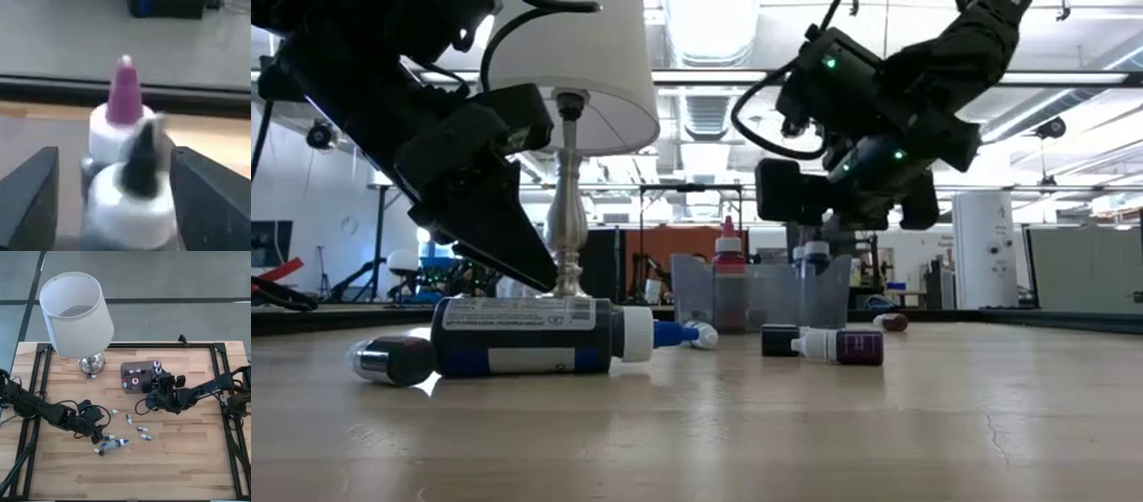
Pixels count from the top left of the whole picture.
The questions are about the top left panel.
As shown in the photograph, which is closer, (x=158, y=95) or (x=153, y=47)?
(x=158, y=95)

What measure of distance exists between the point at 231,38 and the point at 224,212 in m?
2.48

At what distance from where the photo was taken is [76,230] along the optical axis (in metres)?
0.24

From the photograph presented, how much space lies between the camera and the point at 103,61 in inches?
86.50

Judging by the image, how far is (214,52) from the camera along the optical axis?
229.4 cm

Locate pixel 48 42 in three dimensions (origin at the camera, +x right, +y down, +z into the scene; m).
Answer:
(-0.463, -0.498, 2.346)

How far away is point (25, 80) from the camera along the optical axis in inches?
13.28

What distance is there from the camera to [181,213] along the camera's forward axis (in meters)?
0.11

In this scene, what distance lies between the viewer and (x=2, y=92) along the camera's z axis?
338 mm

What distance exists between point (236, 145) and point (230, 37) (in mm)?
2268

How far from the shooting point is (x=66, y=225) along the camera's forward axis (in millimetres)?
241

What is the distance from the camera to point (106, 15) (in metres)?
2.67

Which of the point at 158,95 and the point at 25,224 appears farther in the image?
the point at 158,95

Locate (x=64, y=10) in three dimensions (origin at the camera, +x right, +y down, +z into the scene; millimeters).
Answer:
(-430, -808, 2744)

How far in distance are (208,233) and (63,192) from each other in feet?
0.60

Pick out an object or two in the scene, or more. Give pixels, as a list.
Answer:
- dark-capped dropper bottle (127,219)

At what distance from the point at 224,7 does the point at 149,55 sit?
2.914ft
